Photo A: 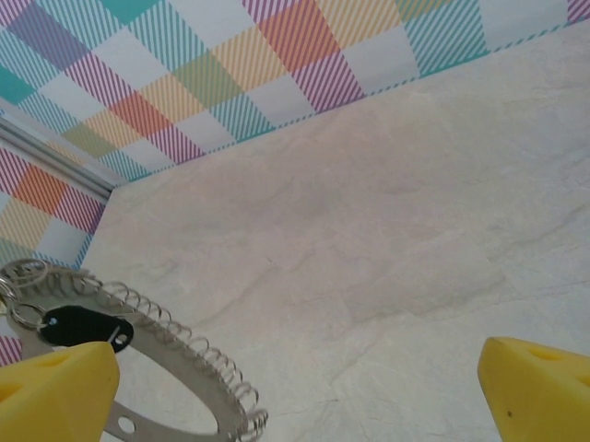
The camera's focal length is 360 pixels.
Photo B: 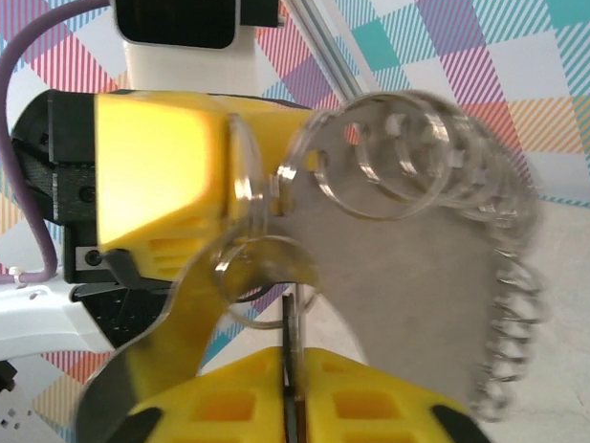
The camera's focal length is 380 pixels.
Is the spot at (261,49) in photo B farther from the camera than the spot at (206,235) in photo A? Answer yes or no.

Yes

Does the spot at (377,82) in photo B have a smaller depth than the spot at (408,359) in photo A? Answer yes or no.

No

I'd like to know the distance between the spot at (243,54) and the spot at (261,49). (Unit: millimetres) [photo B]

656 millimetres

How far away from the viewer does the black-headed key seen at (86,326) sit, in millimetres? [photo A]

188 millimetres

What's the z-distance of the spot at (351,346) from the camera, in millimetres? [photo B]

583 millimetres

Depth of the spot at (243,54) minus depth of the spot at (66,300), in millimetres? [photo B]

-97 millimetres

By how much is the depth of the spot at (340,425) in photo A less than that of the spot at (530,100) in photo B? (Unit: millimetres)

165 millimetres

